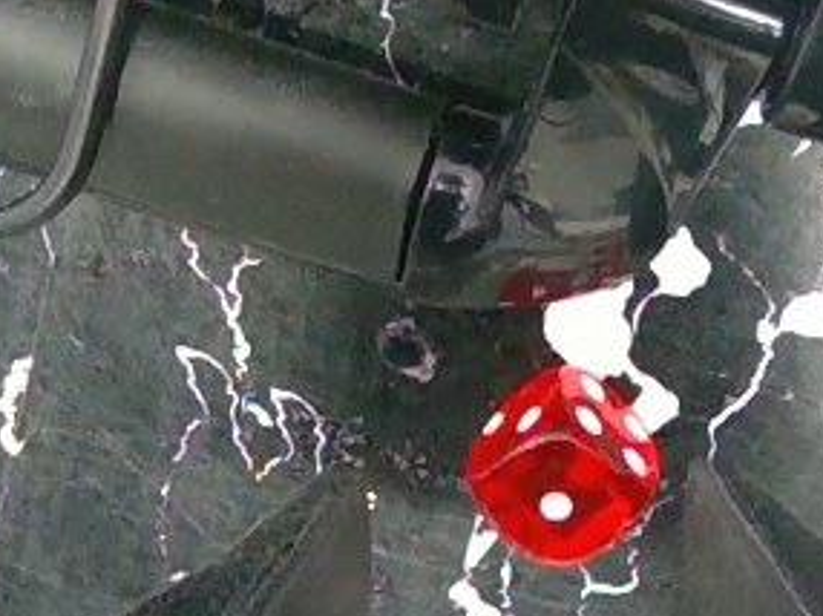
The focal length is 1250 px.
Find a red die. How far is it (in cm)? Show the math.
Position in the image: (562, 464)
Edges: (501, 533), (627, 407)
Apparent span = sqrt((627 - 501)^2 + (533 - 407)^2) = 178 px
Actual span: about 2.2 cm
Depth = focal length * actual span / apparent span = 1250 * 2.2 / 178 = 15.4 cm
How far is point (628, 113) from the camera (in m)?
0.107
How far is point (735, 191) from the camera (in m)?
0.146
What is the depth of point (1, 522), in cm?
17.8
